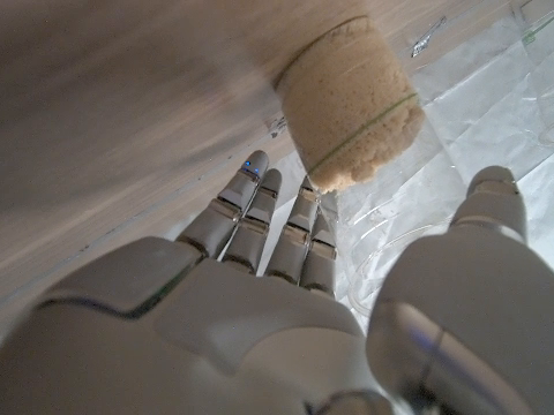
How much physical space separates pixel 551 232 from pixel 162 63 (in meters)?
0.847

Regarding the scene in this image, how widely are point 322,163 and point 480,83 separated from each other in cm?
66.2

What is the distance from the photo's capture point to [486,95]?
0.551 meters

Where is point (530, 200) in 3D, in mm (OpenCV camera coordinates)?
(591, -16, 556)

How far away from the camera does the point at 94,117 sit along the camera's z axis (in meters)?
0.078

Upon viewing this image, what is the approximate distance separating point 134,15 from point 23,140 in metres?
0.044

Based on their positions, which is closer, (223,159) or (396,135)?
(396,135)

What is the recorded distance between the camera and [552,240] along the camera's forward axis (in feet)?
1.849

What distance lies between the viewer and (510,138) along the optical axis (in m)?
0.554

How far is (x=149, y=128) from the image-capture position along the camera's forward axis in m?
0.103

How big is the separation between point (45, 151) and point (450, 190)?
643 mm

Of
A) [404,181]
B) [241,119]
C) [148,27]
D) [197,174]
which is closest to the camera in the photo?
[148,27]

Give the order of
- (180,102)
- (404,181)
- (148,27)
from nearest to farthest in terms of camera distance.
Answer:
(148,27) < (180,102) < (404,181)

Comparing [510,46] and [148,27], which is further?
[510,46]

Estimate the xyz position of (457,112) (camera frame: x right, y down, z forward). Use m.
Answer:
(0.400, -0.194, 0.544)

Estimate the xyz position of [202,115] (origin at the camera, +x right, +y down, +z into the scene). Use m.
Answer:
(-0.033, -0.038, 0.120)

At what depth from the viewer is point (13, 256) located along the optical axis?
14.6 centimetres

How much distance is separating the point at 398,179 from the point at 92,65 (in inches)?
21.94

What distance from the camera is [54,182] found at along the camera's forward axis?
3.93 inches

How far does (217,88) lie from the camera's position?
104 mm

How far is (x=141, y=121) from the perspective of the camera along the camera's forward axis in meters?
0.095

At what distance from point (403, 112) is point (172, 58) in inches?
3.32

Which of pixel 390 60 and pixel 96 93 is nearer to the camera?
pixel 96 93
